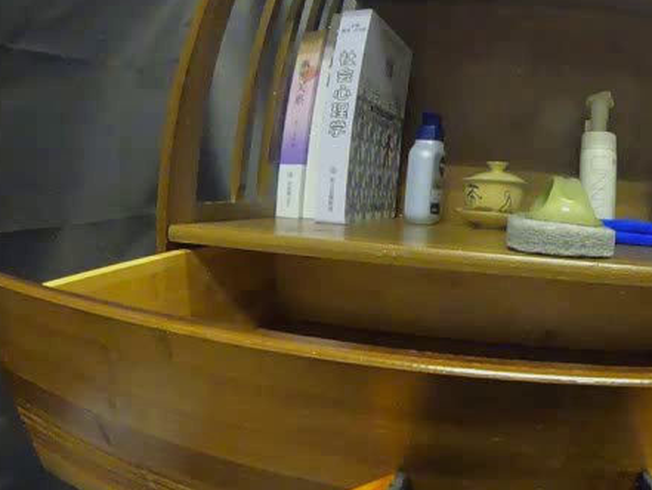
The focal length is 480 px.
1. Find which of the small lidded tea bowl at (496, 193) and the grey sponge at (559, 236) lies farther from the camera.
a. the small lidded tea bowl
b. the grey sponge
a
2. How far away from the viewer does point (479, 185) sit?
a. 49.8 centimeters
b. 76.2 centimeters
a
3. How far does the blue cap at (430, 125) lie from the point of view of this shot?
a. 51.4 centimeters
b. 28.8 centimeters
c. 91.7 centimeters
a
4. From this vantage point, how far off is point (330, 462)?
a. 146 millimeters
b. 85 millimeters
a
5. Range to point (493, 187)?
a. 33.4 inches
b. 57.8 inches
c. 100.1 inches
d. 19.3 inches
d
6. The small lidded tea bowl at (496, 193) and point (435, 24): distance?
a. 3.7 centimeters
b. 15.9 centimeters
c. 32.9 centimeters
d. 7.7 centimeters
c
